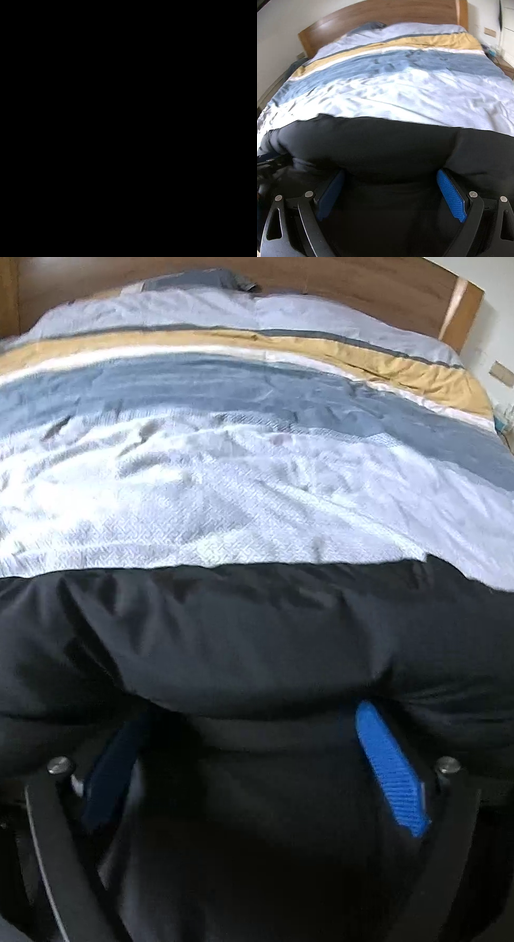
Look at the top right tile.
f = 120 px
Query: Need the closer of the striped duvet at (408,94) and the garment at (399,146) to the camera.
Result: The garment is closest.
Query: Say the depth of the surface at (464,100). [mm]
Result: About 273 mm from the camera.
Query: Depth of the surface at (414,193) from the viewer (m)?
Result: 0.101 m.
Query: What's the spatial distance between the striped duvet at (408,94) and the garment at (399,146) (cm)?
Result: About 25.1 cm apart.
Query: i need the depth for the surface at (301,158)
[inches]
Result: The surface at (301,158) sits about 4.8 in away.
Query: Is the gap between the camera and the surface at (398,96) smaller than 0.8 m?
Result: yes
